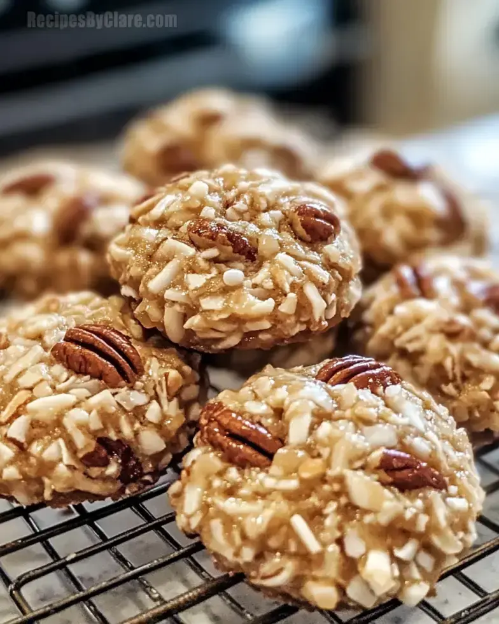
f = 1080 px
1. Is it the cookie near (330, 486) or the point at (471, 332) that's farther from the camera?
the point at (471, 332)
2. I want to know how far the coconut flake near (378, 572) is from the camera. No need to be exact. Don't use digits.
twenty-three centimetres
3. From the camera, how far is the nut piece near (100, 354)? No need to be exact. Don't use digits.
twenty-seven centimetres
4. How far from the camera would you say the point at (321, 269) is? No need to be exact. Don't use digits.
twenty-seven centimetres
5. Estimate the distance between the camera and the point at (267, 263). No need to be exact. Don't use digits.
twenty-seven centimetres
